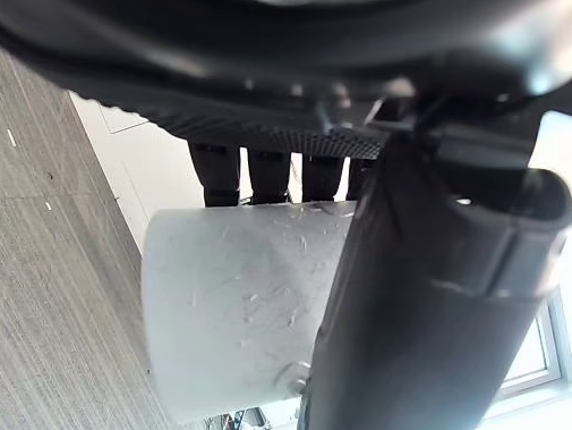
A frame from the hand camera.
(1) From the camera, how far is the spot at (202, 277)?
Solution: The distance from the camera to the spot at (202, 277) is 11 centimetres.
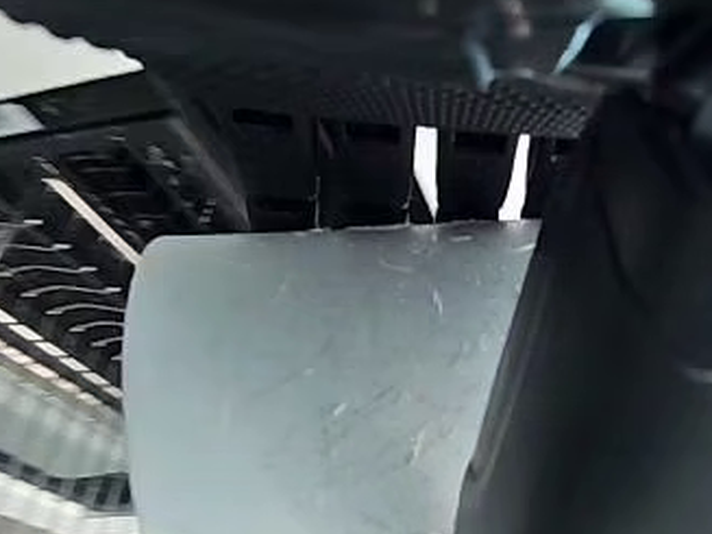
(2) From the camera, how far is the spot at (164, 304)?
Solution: The distance from the camera to the spot at (164, 304) is 12 centimetres.
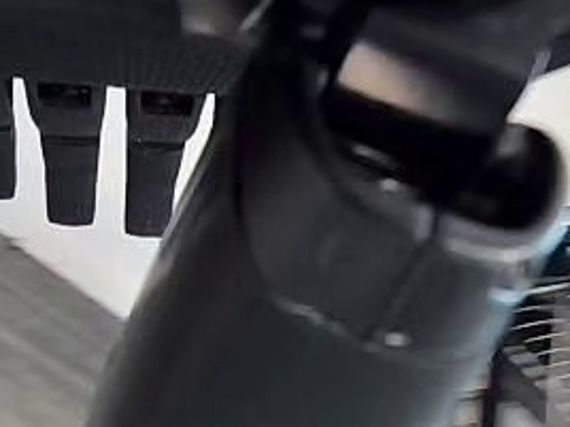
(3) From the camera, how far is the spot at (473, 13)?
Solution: The distance from the camera to the spot at (473, 13) is 5 centimetres.
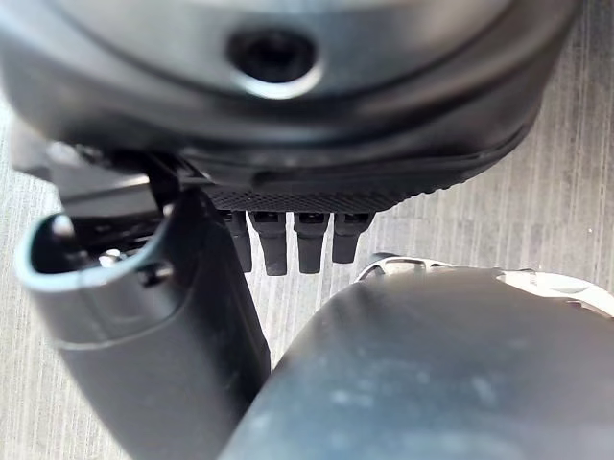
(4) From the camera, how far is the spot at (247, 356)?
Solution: The distance from the camera to the spot at (247, 356) is 7 centimetres.
